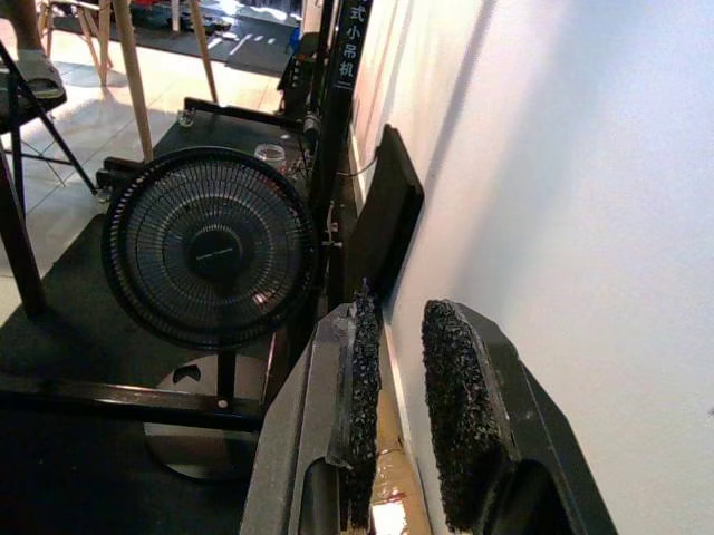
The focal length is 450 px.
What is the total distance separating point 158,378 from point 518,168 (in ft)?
2.90

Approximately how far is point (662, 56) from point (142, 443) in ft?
3.41

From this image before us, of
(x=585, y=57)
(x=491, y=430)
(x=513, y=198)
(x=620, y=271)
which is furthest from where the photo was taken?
(x=513, y=198)

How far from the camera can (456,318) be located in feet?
0.31

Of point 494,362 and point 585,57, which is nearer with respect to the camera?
point 494,362

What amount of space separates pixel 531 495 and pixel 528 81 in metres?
0.70

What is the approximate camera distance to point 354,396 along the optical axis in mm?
74

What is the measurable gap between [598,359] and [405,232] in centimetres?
69.3

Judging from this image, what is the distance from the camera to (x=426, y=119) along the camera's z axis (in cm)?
110.8

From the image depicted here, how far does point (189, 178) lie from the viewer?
710 millimetres

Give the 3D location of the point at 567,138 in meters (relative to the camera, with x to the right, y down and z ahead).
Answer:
(0.253, -0.150, 0.546)

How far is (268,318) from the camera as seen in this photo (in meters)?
0.78

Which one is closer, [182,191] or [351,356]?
[351,356]

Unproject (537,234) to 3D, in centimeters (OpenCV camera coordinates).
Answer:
(23.0, -3.6, 58.2)

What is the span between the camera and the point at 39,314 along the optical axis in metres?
1.11

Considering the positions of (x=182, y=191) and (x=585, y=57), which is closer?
(x=585, y=57)

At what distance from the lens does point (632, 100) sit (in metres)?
0.45

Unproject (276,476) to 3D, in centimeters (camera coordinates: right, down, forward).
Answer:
(-1.2, 3.1, 6.6)

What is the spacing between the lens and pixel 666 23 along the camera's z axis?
0.42m

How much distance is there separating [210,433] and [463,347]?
97.7cm

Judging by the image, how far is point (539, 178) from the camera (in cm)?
59.5

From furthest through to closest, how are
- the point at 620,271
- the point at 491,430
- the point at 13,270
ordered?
the point at 13,270 → the point at 620,271 → the point at 491,430

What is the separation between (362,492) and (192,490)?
94.6cm
